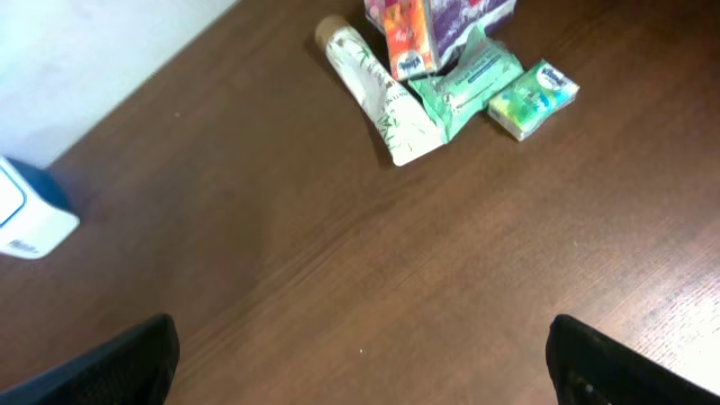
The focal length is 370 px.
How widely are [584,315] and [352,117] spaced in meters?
0.327

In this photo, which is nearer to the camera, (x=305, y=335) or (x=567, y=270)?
(x=567, y=270)

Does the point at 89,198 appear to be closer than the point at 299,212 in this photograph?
No

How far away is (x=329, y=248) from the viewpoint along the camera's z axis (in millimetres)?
418

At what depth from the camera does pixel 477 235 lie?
15.05 inches

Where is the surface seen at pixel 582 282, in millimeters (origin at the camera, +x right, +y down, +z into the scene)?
(216, 78, 346)

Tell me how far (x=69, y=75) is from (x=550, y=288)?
2.189 ft

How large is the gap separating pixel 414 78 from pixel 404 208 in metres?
0.149

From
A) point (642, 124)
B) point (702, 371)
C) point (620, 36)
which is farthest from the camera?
point (620, 36)

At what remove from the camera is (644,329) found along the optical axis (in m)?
0.325

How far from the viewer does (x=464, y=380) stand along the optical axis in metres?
0.347

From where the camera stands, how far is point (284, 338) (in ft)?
1.316

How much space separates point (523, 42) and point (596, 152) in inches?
6.22

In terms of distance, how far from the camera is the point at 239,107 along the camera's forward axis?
0.510 metres

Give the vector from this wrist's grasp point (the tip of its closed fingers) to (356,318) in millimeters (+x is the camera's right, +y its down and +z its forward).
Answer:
(0, 90, 294)

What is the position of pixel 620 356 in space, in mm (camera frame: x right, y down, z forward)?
(51, 30, 70)

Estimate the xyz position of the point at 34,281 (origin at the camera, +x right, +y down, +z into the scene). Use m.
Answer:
(-0.457, 0.114, 0.513)

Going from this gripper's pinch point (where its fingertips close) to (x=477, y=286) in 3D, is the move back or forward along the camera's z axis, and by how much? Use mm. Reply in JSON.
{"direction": "forward", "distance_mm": 274}

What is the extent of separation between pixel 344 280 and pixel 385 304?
51 mm

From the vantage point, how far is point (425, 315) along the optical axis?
37.3 centimetres

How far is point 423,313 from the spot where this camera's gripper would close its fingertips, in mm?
298

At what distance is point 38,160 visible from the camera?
1.853 feet

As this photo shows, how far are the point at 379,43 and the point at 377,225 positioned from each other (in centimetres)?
24.7

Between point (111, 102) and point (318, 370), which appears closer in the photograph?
point (318, 370)

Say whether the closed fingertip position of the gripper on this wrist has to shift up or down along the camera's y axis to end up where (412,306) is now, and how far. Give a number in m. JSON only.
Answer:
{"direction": "down", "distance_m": 0.074}

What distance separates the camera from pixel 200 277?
44.8 centimetres

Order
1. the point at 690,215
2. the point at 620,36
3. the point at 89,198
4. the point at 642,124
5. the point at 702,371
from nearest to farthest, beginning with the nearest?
the point at 702,371, the point at 690,215, the point at 642,124, the point at 620,36, the point at 89,198
